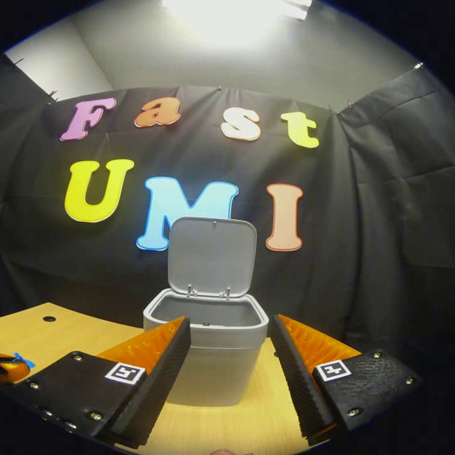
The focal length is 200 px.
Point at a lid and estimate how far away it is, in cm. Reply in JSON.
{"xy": [212, 242], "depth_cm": 42.9}
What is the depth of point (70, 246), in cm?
59.9
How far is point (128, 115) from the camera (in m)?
0.682
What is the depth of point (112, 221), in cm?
64.1
